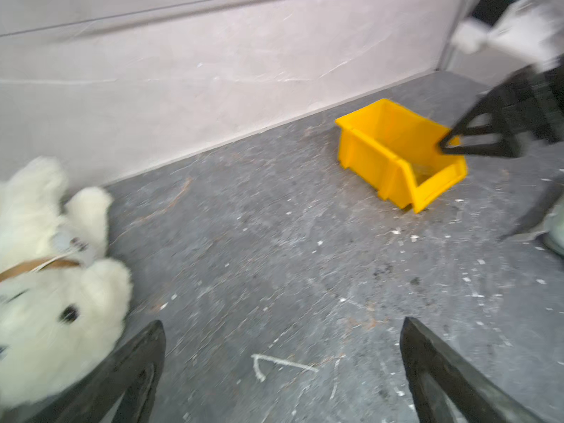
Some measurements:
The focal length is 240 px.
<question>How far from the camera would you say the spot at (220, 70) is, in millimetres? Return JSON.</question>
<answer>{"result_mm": 438}</answer>
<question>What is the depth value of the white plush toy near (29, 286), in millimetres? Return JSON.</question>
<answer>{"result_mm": 219}</answer>
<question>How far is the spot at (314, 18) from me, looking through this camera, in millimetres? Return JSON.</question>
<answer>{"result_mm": 463}</answer>
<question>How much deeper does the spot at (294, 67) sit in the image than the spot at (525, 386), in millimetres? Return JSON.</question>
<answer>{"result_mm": 274}</answer>
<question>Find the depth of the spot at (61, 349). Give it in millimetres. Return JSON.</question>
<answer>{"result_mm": 222}</answer>
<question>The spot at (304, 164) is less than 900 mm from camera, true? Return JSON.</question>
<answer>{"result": true}</answer>
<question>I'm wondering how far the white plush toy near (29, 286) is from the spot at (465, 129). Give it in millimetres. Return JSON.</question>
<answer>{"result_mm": 482}</answer>
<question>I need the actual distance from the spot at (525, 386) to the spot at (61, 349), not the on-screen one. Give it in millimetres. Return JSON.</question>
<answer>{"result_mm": 441}</answer>
